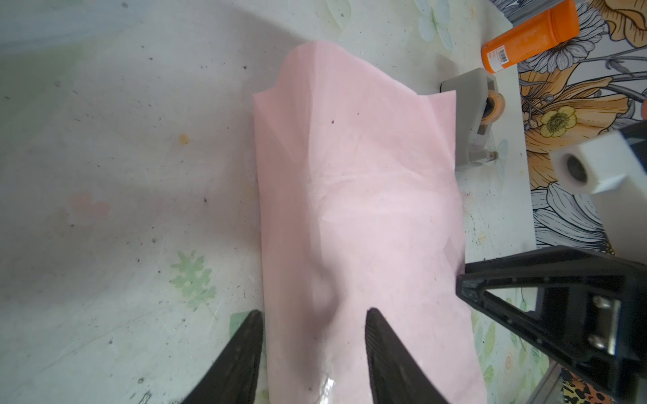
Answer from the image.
(1) How far does the camera sit from the grey tape dispenser located at (x=472, y=119)?
Solution: I'd say 29.0 centimetres.
(2) How far do you reckon the point at (x=49, y=159) is from the grey tape dispenser located at (x=472, y=119)?
Solution: Around 38.5 centimetres.
(3) How far off is the point at (x=49, y=159) from whoever took this picture?
Solution: Around 11.4 centimetres.
(4) Give the depth of the point at (x=245, y=65) relative to the camera.
Solution: Depth: 17.2 centimetres.
(5) What distance separates the point at (x=84, y=350) from the camera?
Solution: Its depth is about 11.6 centimetres.
(6) Give me the difference in range between the point at (x=446, y=240) and the point at (x=145, y=111), the first being farther.
Solution: It's 2.1 centimetres deeper.
(7) how far away is the point at (x=382, y=388) from the camera in this shot
Solution: 7.8 centimetres.
